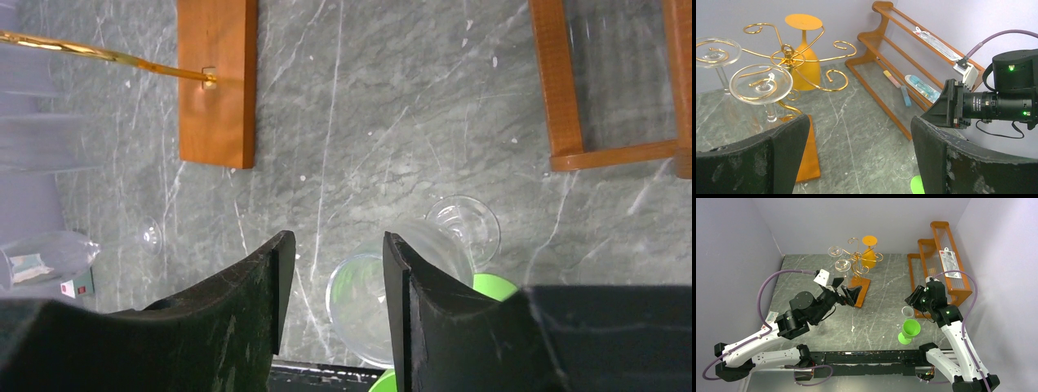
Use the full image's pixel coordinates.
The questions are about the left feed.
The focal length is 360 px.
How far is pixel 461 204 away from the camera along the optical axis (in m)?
0.320

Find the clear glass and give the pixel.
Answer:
(359, 302)

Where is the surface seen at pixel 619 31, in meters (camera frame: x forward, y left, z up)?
(0.244, -0.186, 0.114)

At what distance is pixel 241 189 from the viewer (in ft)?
1.490

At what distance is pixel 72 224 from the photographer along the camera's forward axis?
69.9cm

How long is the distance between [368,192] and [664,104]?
0.241m

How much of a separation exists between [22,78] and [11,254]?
20.36 inches

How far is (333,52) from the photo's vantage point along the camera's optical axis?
365 millimetres

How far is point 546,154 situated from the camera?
0.282 metres

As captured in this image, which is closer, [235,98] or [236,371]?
[236,371]

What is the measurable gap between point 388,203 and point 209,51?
0.285 meters

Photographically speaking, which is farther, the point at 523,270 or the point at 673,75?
the point at 523,270

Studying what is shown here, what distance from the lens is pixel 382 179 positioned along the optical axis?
13.96 inches

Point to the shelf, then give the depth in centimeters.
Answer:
(561,82), 25.2 centimeters

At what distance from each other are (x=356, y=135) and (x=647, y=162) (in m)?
0.240

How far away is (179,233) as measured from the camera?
0.529 m

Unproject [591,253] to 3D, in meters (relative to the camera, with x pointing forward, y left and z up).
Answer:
(0.275, -0.188, -0.046)

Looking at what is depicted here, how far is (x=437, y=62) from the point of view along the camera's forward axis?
31.5 cm

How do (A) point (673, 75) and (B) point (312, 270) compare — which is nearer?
(A) point (673, 75)
